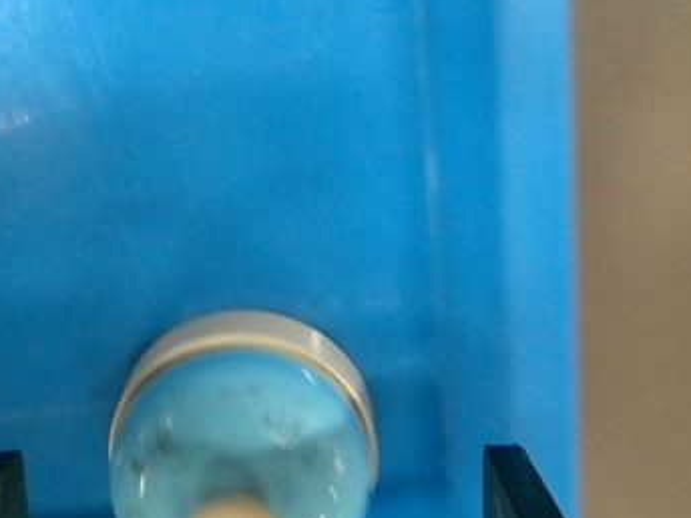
[request] What's the distance from my viewpoint to the surface at x=633, y=141?
[reply] about 182 mm
[request] What's the distance from my viewpoint to the surface at x=175, y=257?
[reply] about 184 mm
[request] What's the distance from my viewpoint to the surface at x=410, y=474?
[reply] about 204 mm
[request] What's the distance from my viewpoint to the surface at x=177, y=81?
[reply] about 169 mm
[request] What's the distance from my viewpoint to the surface at x=647, y=163?
[reply] about 184 mm
[request] What's the distance from my viewpoint to the surface at x=302, y=312?
[reply] about 189 mm
[request] What is the distance between the camera and the surface at x=517, y=406?
[reply] about 168 mm
